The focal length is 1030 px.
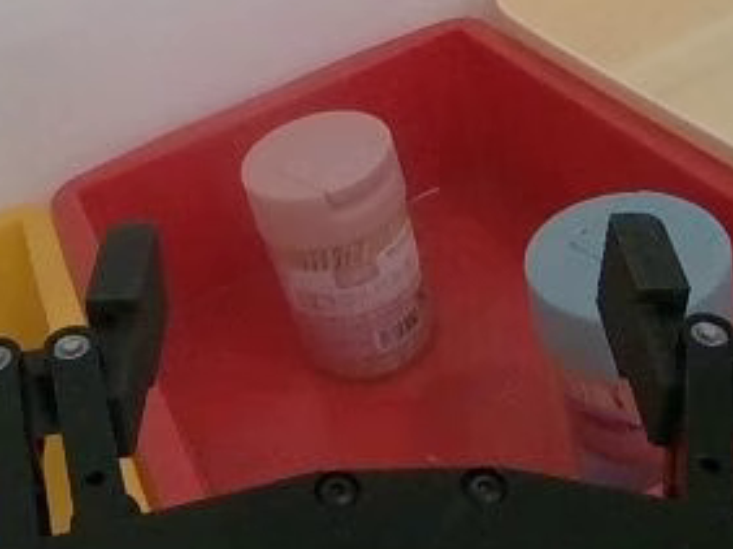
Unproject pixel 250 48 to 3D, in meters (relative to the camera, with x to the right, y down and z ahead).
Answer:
(-0.046, -0.090, 0.400)

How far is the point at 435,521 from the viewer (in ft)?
0.38

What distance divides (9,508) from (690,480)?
8.8 centimetres

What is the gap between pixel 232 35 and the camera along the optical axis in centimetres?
39.4

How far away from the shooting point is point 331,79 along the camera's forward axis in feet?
1.33

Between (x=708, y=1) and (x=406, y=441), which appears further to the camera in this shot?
(x=708, y=1)

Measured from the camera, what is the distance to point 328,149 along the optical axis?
331mm

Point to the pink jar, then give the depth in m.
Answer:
(339, 240), 0.323 m

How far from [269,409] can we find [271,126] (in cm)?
11.0

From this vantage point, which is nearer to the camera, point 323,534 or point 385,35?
point 323,534

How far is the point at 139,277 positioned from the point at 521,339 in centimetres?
22.4

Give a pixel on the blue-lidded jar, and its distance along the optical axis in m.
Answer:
(565, 277), 0.258 m

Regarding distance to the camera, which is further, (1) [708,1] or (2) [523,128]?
(1) [708,1]

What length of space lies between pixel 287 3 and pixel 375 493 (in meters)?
0.31

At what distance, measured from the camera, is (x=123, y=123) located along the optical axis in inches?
15.25

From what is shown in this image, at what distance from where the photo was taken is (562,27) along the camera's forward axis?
453 mm

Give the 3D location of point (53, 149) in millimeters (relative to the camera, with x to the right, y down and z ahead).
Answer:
(-117, -47, 378)

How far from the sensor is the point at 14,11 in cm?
35.0

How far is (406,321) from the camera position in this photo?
35.5 centimetres
